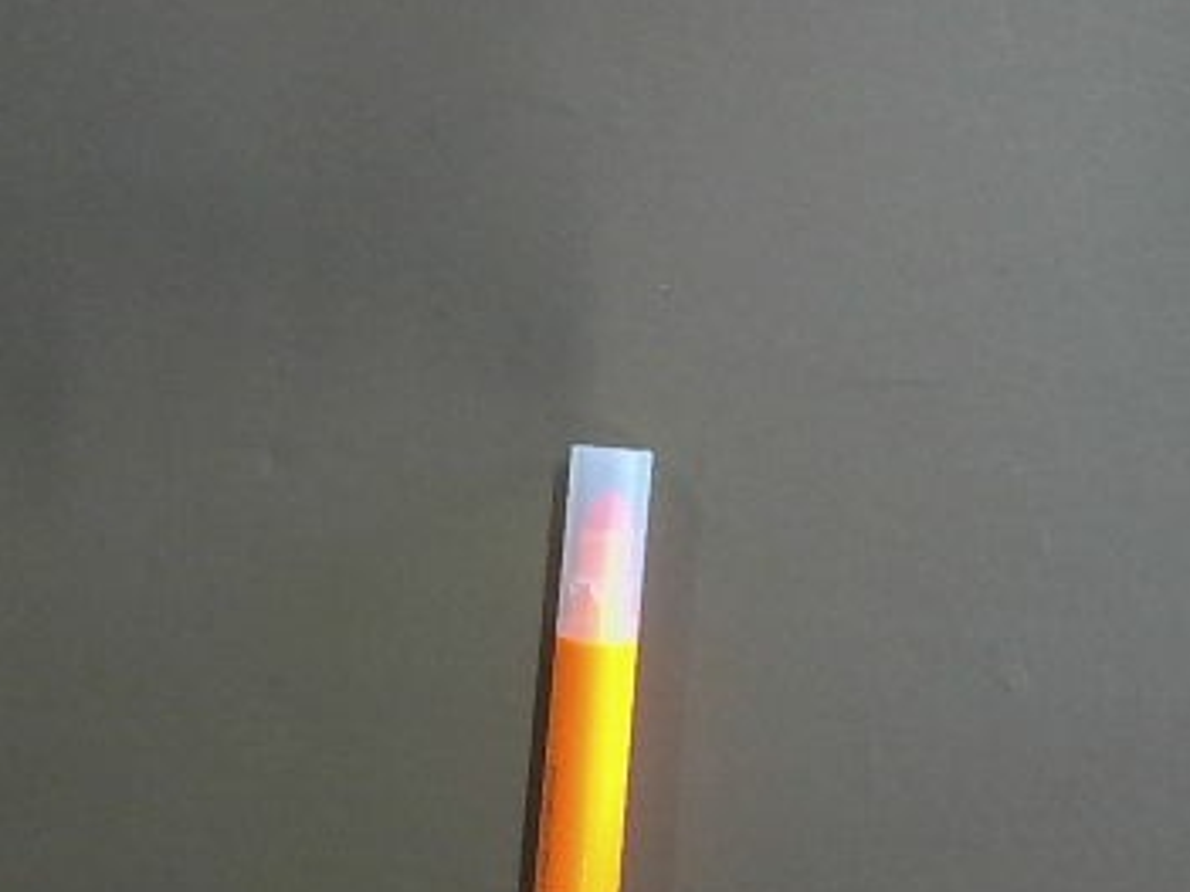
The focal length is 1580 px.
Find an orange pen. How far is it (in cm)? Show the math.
Position in the image: (578, 859)
Edges: (543, 770), (625, 776)
Span in the image = √((625 - 543)² + (776 - 770)²) = 82 px
Physical span ≈ 1.5 cm
Distance from the camera = focal length × physical span / span in the image = 1580 × 1.5 / 82 = 28.9 cm
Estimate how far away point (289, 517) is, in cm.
30.2
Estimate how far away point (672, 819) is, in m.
0.299
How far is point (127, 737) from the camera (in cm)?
29.7
